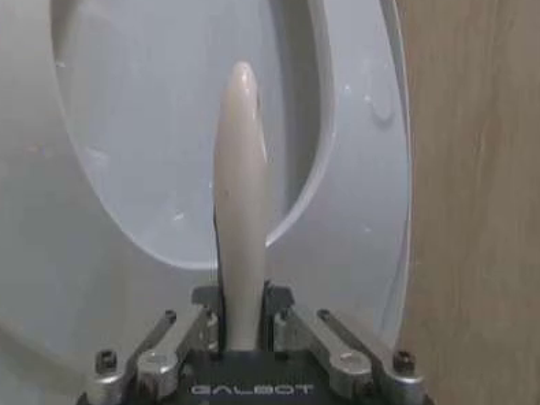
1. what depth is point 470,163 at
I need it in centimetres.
I'd say 65.9 cm.
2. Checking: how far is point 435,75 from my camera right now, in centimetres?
Depth: 72.9 cm.
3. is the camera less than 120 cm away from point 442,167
Yes.
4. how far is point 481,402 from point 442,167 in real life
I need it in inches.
Somewhere around 9.7 in.
